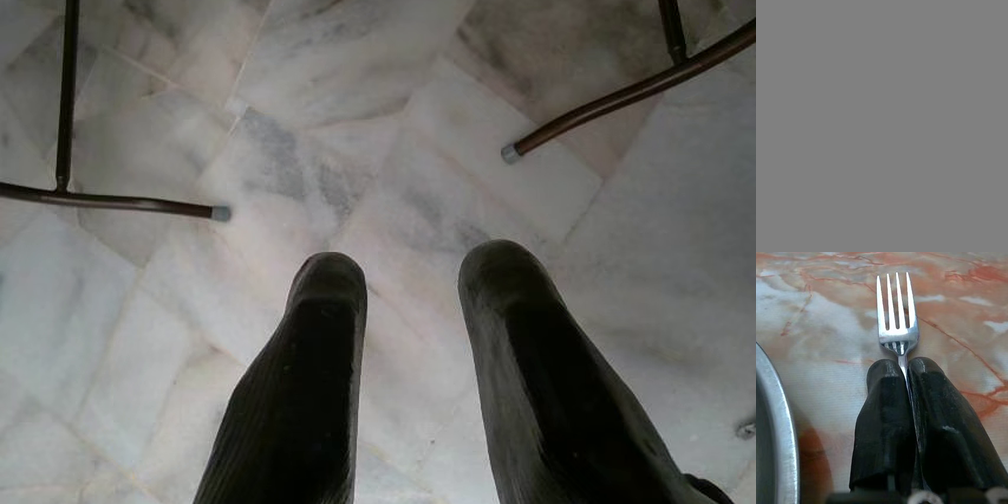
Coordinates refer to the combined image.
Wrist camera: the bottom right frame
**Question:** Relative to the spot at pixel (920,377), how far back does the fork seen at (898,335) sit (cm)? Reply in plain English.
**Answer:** The difference in camera distance, the fork seen at (898,335) minus the spot at pixel (920,377), is 5.3 cm.

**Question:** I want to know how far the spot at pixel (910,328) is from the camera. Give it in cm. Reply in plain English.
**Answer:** The spot at pixel (910,328) has a depth from the camera of 13.3 cm.

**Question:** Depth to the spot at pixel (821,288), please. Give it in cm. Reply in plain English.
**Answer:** The distance between the lens and the spot at pixel (821,288) is 16.9 cm.

